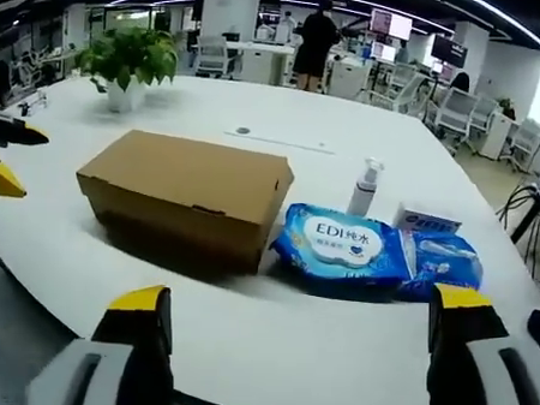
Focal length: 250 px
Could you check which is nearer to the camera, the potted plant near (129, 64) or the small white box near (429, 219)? small white box
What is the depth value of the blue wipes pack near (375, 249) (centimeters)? 31.8
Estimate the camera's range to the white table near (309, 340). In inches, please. 10.0
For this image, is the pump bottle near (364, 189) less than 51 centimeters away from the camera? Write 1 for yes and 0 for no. 1
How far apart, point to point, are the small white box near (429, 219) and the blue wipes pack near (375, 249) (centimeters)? 11.9
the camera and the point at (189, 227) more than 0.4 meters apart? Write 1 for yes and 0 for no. 0
